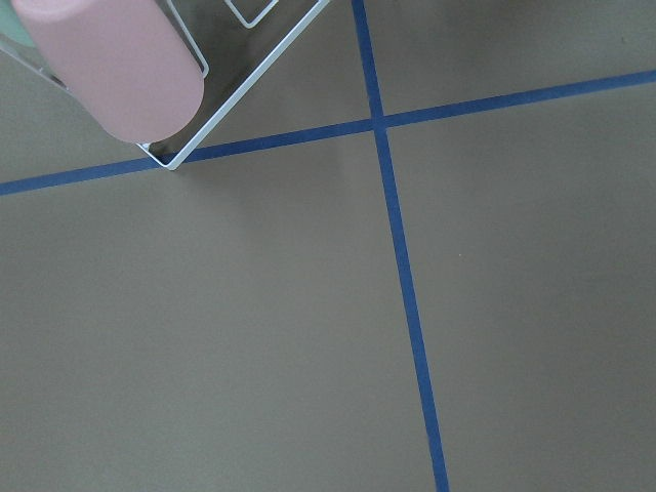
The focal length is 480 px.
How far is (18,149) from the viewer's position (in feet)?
1.26

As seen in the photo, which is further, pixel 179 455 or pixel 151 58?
pixel 179 455

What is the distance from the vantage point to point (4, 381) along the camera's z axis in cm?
38.0

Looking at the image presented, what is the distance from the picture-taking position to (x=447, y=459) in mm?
374

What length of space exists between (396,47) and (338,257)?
17.5cm

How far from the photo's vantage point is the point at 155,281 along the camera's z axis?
0.38 m

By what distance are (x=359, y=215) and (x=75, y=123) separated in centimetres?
24.1

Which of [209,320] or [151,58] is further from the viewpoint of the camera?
[209,320]

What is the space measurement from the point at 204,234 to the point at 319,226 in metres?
0.09

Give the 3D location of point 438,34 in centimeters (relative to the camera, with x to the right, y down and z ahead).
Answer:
(8.8, -17.2, 38.3)

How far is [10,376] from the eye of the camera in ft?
1.25

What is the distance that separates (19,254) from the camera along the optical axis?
38.3 cm

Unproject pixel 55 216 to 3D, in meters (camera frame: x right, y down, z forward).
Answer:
(-0.219, -0.026, 0.383)

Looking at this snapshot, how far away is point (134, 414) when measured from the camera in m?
0.38

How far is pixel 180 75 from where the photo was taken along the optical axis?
11.54 inches

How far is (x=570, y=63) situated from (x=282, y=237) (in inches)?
10.60

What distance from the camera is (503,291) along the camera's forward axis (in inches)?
14.83

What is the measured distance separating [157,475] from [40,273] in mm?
186

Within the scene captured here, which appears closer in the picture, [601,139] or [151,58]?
[151,58]

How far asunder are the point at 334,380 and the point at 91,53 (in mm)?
275

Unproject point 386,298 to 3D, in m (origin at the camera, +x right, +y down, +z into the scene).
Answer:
(0.046, 0.040, 0.378)
